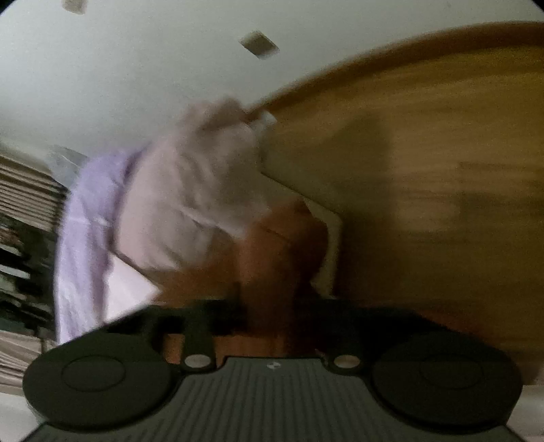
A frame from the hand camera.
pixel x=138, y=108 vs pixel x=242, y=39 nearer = pixel x=242, y=39
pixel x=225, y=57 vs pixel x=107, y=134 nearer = pixel x=225, y=57
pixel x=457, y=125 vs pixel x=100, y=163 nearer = pixel x=457, y=125
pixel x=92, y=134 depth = 130.7 cm
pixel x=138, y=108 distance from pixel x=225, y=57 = 59.9 cm
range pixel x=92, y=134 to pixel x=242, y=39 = 132.2 cm
